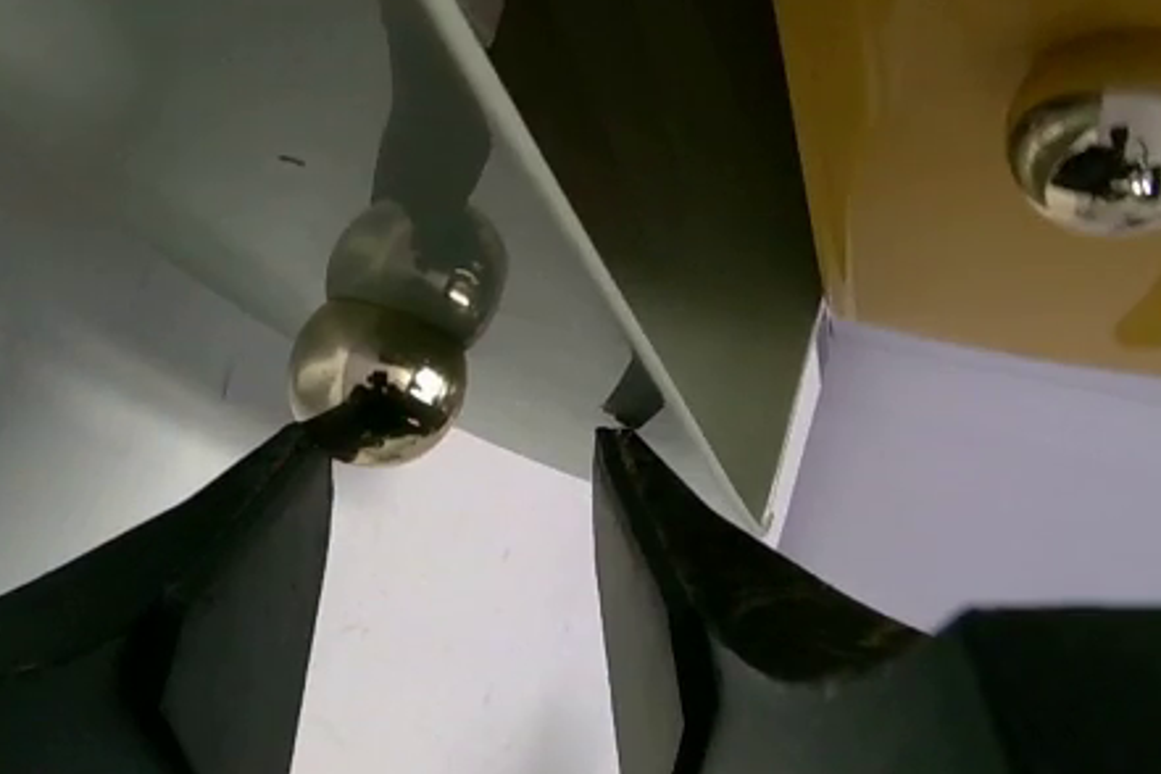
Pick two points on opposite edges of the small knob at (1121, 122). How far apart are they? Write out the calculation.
True size ≈ 2.2 cm
Edges: (1121, 32), (1121, 232)
Size in pixels = 232 - 32 = 200 px
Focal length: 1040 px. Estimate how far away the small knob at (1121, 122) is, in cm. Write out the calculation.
Depth = focal length · true size / size in pixels = 1040 · 2.2 / 200 = 11.4 cm
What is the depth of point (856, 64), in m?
0.132
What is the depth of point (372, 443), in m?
0.132
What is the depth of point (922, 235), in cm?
17.2
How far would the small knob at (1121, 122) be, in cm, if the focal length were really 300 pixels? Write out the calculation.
Depth = focal length · true size / size in pixels = 300 · 2.2 / 200 = 3.3 cm
